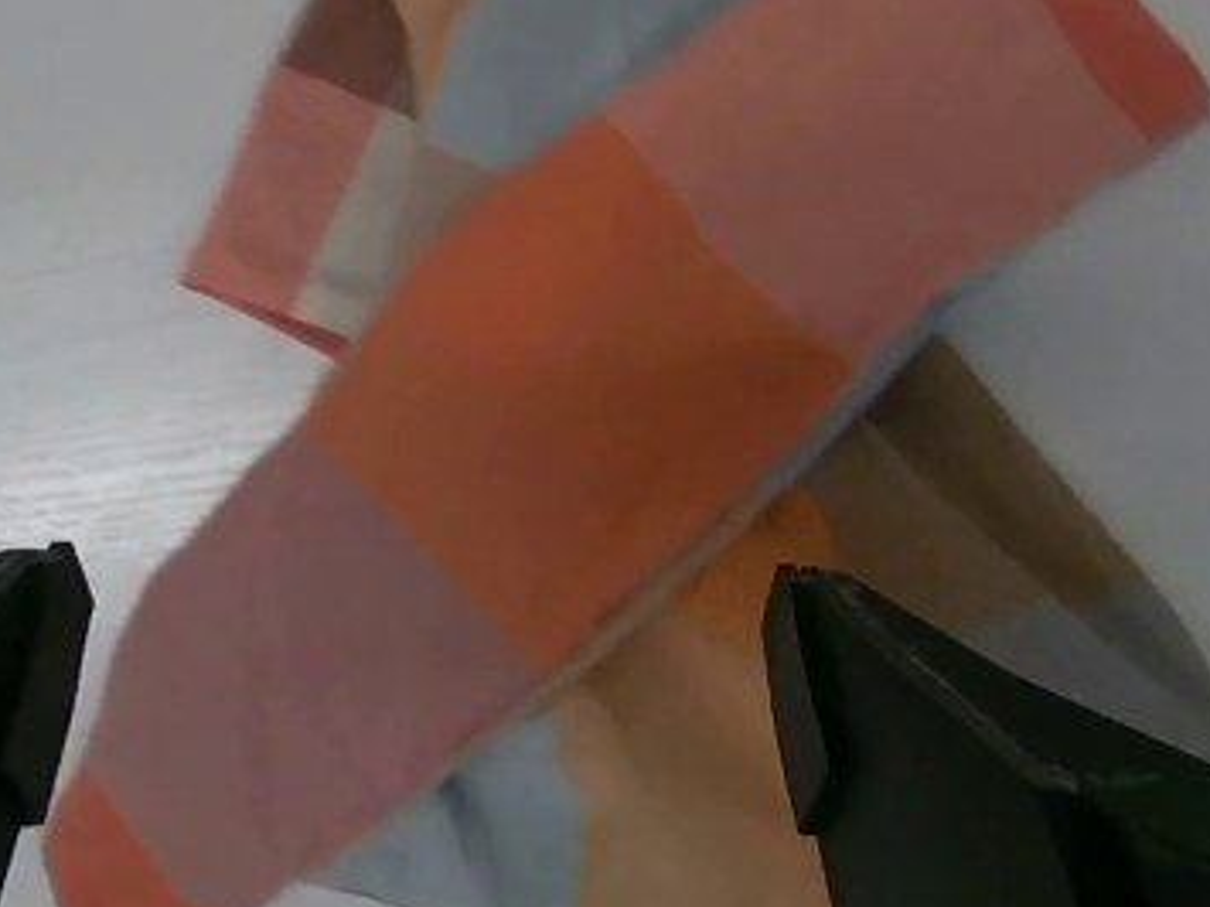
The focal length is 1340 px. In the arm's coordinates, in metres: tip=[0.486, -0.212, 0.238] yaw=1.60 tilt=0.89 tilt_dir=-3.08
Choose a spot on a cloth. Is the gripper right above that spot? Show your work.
Cloth: at (676, 329)
Going straight down, the gripper lands at: (479, 520)
Gap right in the picture ≈ 0.046 m
Gap up in the picture ≈ 0.046 m
Picture right, in the arm's axes = (cos(yaw), sin(yaw)) = (cos(1.60), sin(1.60)) = (-0.029, 1.000)
Picture up, in the arm's axes = (-sin(yaw), cos(yaw)) = (-1.000, -0.029)
Move = gap right × picture right + gap up × picture up = 0.046 × (-0.029, 1.000) + 0.046 × (-1.000, -0.029) = (-0.047, 0.045) m
Goal = tip + move = (0.486, -0.212) + (-0.047, 0.045) = (0.439, -0.167) m
Length of the move = √((-0.047)² + 0.045²) = 0.065 m
Lined up (within 0.02 m)? 0.065 ≥ 0.02, so no
